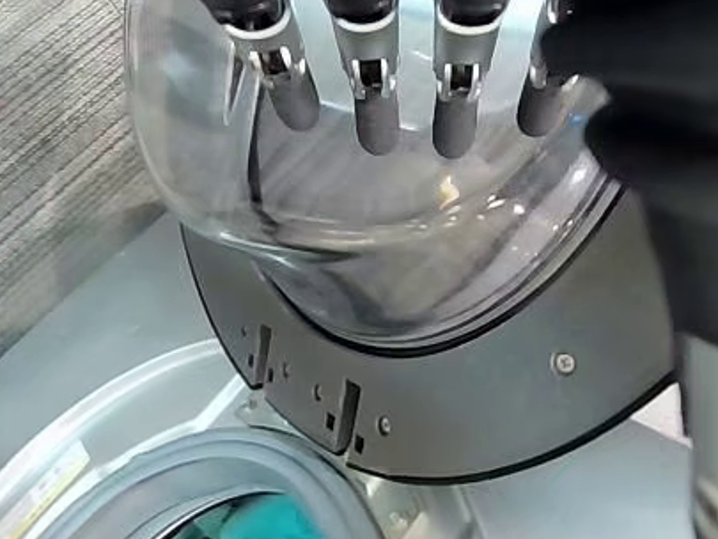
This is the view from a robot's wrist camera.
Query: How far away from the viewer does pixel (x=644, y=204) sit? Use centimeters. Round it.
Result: 7 centimeters
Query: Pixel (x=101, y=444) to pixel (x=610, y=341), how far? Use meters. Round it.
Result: 0.38 meters
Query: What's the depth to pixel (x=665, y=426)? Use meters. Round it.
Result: 0.26 meters
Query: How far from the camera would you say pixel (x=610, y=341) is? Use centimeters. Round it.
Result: 20 centimeters
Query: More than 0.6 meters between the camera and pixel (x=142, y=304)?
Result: No
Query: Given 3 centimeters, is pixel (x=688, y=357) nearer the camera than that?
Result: No
